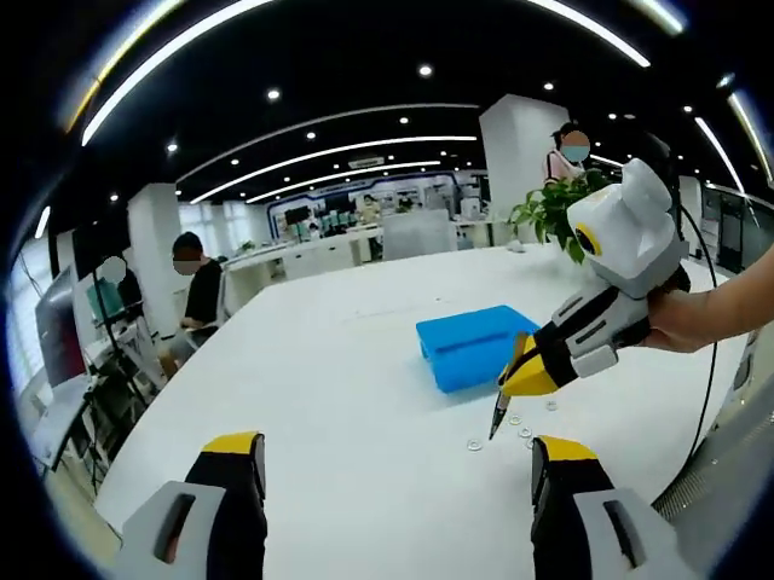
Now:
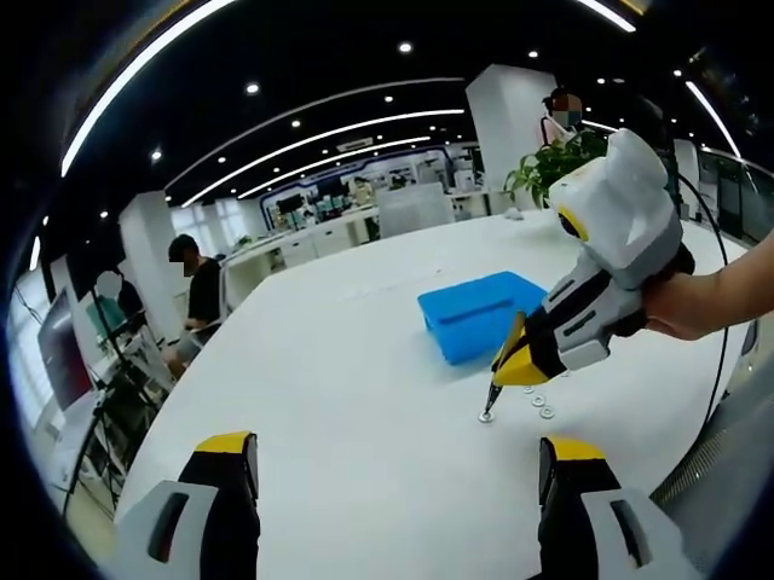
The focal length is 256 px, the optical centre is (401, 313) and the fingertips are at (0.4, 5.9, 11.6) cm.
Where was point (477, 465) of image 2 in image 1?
[469, 492]
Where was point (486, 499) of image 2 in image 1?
[475, 522]
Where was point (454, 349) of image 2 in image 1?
[448, 378]
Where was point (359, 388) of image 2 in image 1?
[353, 409]
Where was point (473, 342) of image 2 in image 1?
[468, 372]
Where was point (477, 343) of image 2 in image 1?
[471, 373]
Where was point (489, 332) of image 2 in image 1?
[483, 363]
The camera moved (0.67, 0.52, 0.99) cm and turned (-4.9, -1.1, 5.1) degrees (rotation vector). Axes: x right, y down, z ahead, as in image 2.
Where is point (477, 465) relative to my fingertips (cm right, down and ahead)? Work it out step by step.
Match in image 1: (469, 492)
Lens distortion: too large to triangulate
Estimated depth: about 19.5 cm
Right of the camera: about 6.9 cm
Down from the camera: about 13.8 cm
Offset = (right, down, depth) - fingertips = (6.9, 13.8, 19.5) - (0.4, 5.9, 11.6) = (6.5, 7.9, 7.9) cm
Between the fingers? no
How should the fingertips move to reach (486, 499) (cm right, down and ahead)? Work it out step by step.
Match in image 1: (475, 522)
Lens distortion: too large to triangulate
Estimated depth: about 16.2 cm
Right of the camera: about 7.1 cm
Down from the camera: about 15.4 cm
Offset = (right, down, depth) - fingertips = (7.1, 15.4, 16.2) - (0.4, 5.9, 11.6) = (6.7, 9.5, 4.6) cm
Between the fingers? no
